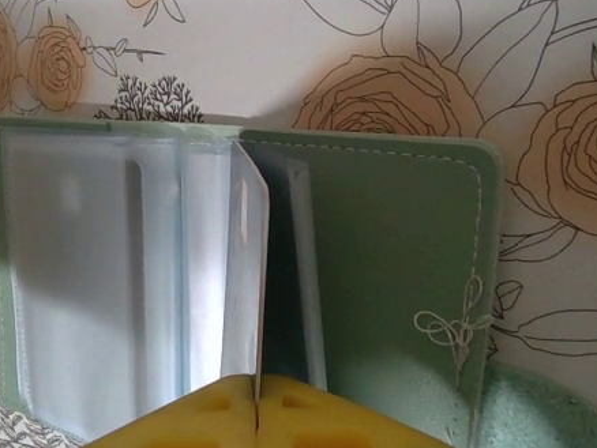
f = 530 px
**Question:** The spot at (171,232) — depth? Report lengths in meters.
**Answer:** It's roughly 0.141 meters from the lens.

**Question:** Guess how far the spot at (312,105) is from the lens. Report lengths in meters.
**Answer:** Its depth is about 0.116 meters.

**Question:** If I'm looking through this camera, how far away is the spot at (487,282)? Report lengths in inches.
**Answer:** 4.0 inches.

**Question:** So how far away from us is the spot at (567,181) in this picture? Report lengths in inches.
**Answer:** I'd say 3.7 inches.

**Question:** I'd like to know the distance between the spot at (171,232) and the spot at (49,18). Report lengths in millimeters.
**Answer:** Close to 79 millimeters.

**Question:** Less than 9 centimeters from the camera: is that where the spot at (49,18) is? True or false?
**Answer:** false

